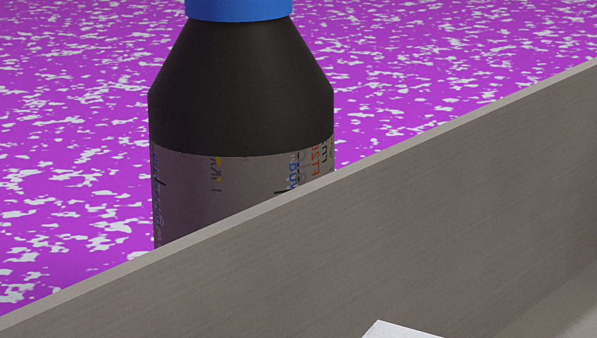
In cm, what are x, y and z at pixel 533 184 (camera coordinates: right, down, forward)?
(7.3, 0.5, 38.8)

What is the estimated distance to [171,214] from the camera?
0.349 meters

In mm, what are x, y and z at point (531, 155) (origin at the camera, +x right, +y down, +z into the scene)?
(71, -4, 383)

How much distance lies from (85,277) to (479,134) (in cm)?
16.0

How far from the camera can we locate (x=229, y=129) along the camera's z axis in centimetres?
33.3

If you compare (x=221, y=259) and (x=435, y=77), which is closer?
(x=221, y=259)

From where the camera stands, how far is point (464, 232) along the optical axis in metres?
0.355

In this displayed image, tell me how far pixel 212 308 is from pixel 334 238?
4.5 centimetres

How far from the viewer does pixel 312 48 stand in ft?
2.660

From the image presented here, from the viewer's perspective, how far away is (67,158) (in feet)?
1.899

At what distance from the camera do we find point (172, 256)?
0.252m

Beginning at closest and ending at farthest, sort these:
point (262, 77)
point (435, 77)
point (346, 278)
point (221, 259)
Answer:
point (221, 259), point (346, 278), point (262, 77), point (435, 77)

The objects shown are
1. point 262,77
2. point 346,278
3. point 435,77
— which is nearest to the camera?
point 346,278

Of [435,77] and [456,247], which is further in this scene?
[435,77]

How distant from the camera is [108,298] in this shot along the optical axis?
0.782 feet

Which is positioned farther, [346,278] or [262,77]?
[262,77]

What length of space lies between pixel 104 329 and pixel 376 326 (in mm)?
61

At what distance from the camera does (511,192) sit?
1.233ft

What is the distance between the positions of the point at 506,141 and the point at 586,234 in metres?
0.080

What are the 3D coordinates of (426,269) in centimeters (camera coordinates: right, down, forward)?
(3.5, 2.7, 34.0)

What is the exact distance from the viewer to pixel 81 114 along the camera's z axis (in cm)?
65.6

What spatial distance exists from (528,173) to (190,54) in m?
0.113

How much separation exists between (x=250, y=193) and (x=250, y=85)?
29 millimetres
